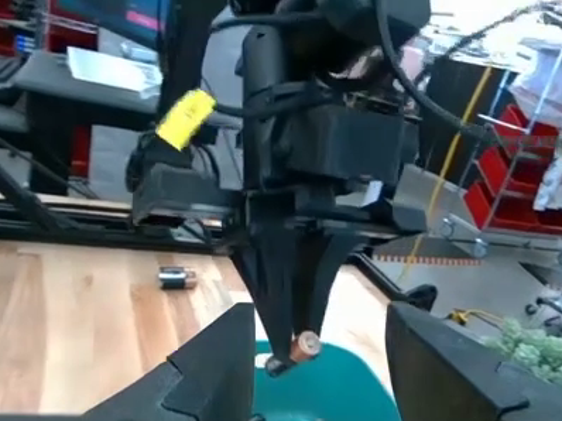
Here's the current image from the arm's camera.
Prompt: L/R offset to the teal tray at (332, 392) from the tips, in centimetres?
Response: right by 4.3 cm

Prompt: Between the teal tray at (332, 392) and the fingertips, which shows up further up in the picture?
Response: the fingertips

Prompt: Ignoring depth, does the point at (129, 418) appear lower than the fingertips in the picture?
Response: yes

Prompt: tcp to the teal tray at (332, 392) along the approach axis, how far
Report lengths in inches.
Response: approx. 10.0 in

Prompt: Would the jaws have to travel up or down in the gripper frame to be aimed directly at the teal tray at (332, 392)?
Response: down

